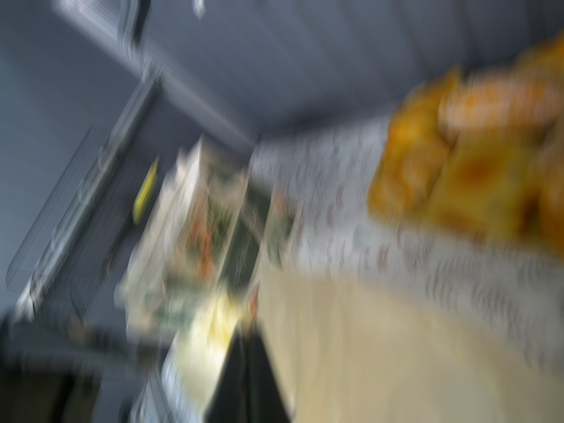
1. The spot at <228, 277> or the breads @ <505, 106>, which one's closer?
It looks like the breads @ <505, 106> is nearer.
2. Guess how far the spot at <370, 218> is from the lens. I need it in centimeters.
41.4 cm or so.
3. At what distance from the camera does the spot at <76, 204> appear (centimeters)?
51.9 cm from the camera.
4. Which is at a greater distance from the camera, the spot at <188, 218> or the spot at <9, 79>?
Probably the spot at <9, 79>.
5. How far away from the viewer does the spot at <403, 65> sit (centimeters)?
41.6 cm.
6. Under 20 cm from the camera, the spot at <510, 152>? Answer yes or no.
No
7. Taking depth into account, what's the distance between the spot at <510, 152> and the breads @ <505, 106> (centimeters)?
Around 4.4 cm, point to point.
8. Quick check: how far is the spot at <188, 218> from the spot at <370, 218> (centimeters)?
The distance is about 29.2 cm.
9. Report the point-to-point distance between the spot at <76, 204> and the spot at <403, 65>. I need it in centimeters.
roughly 73.7 cm
